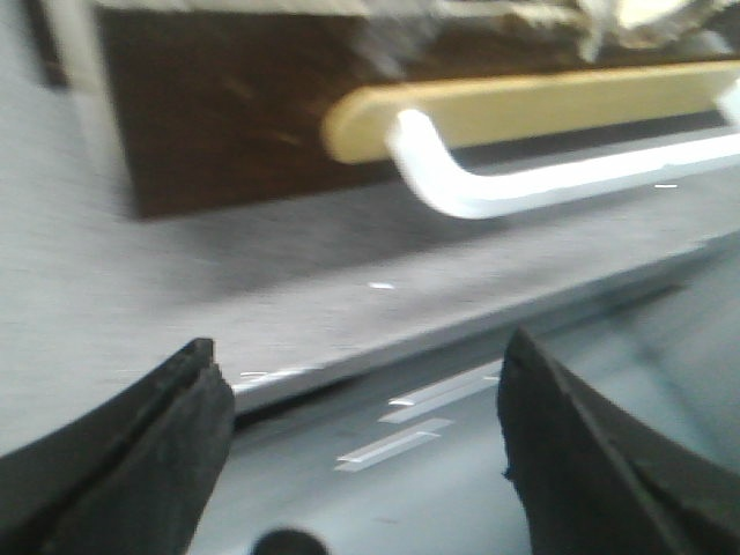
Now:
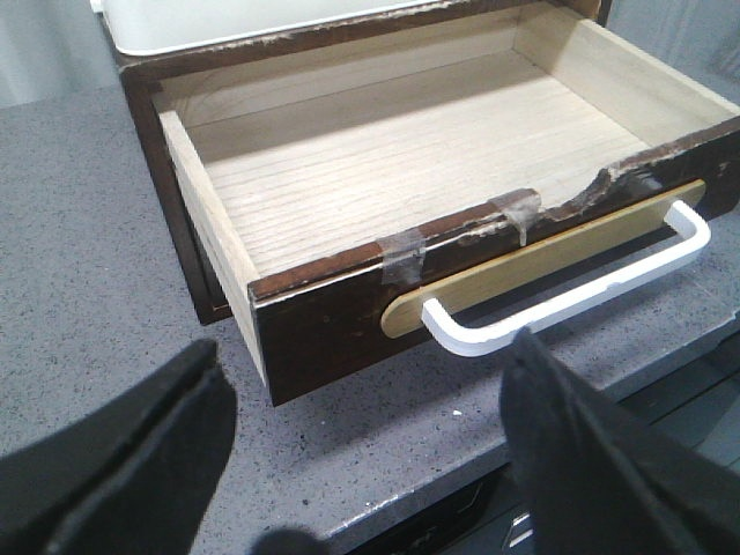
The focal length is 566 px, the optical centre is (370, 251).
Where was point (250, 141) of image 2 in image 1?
out of view
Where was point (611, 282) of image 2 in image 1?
[665, 161]
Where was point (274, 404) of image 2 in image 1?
[131, 219]
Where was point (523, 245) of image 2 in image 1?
[578, 65]
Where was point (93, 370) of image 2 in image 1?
out of view
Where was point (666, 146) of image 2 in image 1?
out of view
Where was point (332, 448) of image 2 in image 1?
[216, 296]
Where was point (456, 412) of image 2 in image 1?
[376, 284]
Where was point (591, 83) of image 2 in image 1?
out of view
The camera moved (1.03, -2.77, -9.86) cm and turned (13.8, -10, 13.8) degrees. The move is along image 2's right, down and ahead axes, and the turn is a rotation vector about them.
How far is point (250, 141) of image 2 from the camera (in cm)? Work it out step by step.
Same point in image 1: out of view, so can't triangulate
Depth by eye ~ 38.9 cm
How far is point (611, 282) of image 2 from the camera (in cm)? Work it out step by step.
Same point in image 1: (665, 161)
Lens distortion: small
With the camera's turn undone = (665, 161) rotated by (-13.8, 10, -13.8) degrees = (777, 209)
Shift in x = 777 - 611 = 166 px
Pixels from centre = 777 - 370 = 407 px
Depth = (focal length * move right - pixels from centre * move ahead) / shift = (566 * 1.03 - 407 * (-9.86)) / 166 = (582.98 - (-4013.02)) / 166 = 4596 / 166 = 27.7 cm
